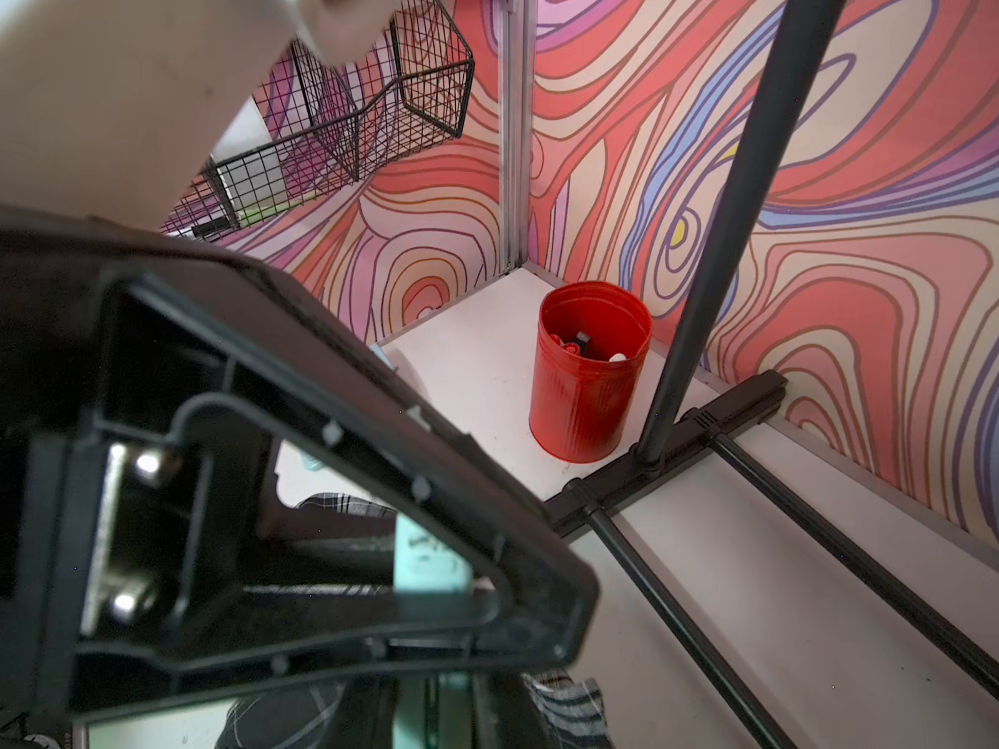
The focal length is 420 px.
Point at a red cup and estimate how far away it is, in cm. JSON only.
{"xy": [581, 396], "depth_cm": 40.3}
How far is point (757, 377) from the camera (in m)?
0.477
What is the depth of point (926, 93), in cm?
31.2
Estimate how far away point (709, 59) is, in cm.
41.4
